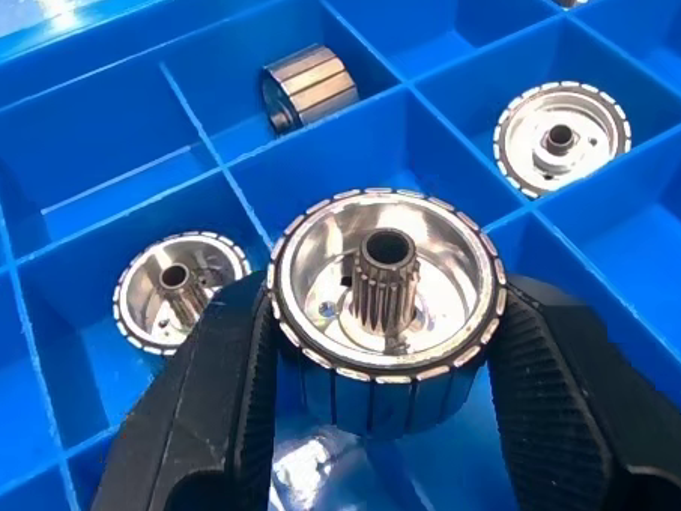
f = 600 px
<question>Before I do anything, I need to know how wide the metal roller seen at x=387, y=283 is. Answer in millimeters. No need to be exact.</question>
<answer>around 34 millimeters</answer>
